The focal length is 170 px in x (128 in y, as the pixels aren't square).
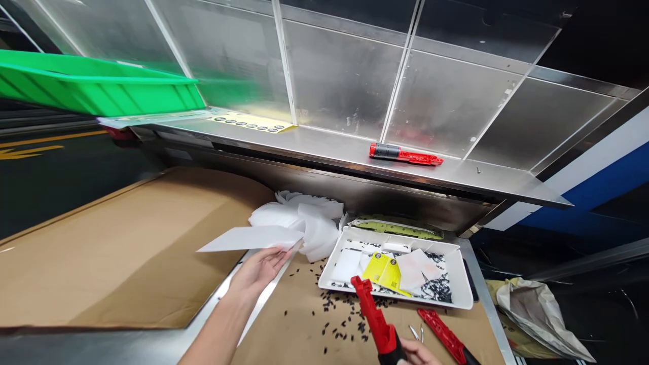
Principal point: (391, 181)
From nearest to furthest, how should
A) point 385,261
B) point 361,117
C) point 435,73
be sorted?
point 435,73, point 361,117, point 385,261

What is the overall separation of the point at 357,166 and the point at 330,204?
1.198ft

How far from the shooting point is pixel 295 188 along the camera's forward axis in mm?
605

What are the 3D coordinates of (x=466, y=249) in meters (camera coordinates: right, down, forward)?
(0.289, 0.347, 0.634)

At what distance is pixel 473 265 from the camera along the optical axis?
22.61 inches

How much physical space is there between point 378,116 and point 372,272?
53.7 centimetres

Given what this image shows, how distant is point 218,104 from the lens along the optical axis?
0.396 meters

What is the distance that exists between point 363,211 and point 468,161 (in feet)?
1.555

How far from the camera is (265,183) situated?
0.595 meters

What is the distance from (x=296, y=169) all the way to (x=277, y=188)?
0.505 feet

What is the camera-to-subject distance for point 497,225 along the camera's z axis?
2.138 feet

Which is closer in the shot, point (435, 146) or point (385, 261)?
point (435, 146)

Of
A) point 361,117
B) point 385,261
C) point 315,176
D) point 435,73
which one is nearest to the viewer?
point 435,73

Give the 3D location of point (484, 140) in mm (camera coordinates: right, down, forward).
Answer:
(222, -126, 389)

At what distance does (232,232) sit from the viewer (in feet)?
1.302

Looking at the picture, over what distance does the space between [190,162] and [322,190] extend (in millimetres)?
450

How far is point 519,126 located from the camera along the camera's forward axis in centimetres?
35.6

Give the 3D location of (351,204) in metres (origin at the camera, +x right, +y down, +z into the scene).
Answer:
(-0.152, 0.121, 0.646)

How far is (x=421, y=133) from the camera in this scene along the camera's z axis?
0.388m

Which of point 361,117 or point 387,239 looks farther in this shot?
point 387,239

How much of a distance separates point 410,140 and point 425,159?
90 mm

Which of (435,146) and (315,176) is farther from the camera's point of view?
(315,176)

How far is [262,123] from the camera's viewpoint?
0.366 metres
